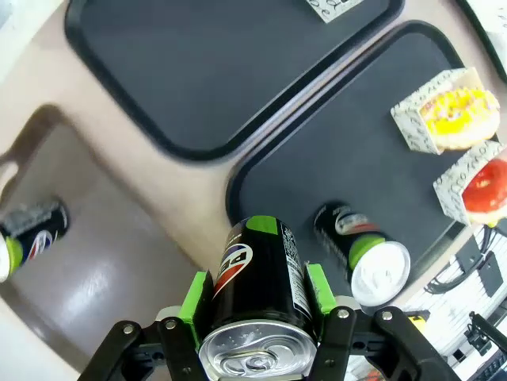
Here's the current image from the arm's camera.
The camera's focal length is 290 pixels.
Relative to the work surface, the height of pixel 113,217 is 0.0cm.
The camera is 28.7cm above the work surface.
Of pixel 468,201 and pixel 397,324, pixel 397,324 is higher.
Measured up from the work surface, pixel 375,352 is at 20.1cm.
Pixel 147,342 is 19.1cm above the work surface.
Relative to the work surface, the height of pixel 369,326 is 19.3cm.
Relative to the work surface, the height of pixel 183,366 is 20.9cm.
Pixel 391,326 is 20.0cm above the work surface.
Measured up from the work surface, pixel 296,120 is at 0.0cm.
